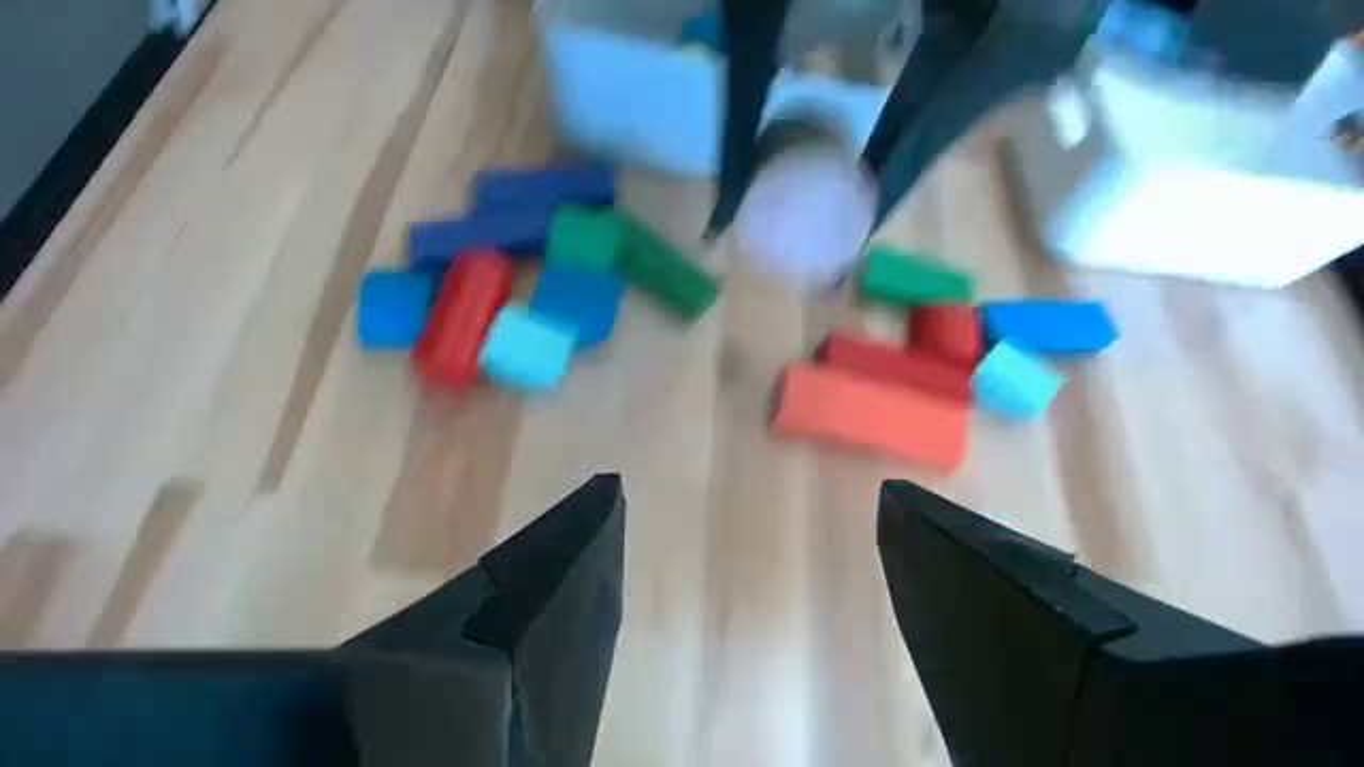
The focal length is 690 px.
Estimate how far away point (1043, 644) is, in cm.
6.4
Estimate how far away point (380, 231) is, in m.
0.358
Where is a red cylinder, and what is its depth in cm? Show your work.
Location: (476, 288)
Endpoints: (437, 386), (489, 250)
Span in pixels = √((489 - 437)² + (386 - 250)²) = 146 px
Actual span ≈ 6.8 cm
Depth = focal length × actual span / span in pixels = 690 × 6.8 / 146 = 32.1 cm
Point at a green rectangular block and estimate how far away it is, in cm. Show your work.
Location: (906, 280)
Endpoints: (865, 268), (970, 295)
Span in pixels = √((970 - 865)² + (295 - 268)²) = 108 px
Actual span ≈ 6.0 cm
Depth = focal length × actual span / span in pixels = 690 × 6.0 / 108 = 38.3 cm
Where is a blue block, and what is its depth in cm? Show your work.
Location: (580, 295)
Endpoints: (536, 291), (615, 317)
Span in pixels = √((615 - 536)² + (317 - 291)²) = 83 px
Actual span ≈ 3.9 cm
Depth = focal length × actual span / span in pixels = 690 × 3.9 / 83 = 32.4 cm
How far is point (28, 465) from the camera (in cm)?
27.4
